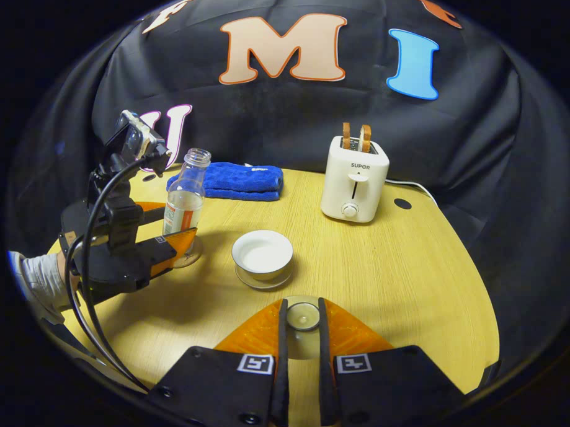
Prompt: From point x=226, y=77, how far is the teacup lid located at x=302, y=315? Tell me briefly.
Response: Close to 27.9 inches.

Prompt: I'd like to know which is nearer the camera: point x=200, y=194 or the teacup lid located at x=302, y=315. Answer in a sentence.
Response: That would be the teacup lid located at x=302, y=315.

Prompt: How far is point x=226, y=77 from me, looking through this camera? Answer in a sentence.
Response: The camera is 18.8 inches from point x=226, y=77.

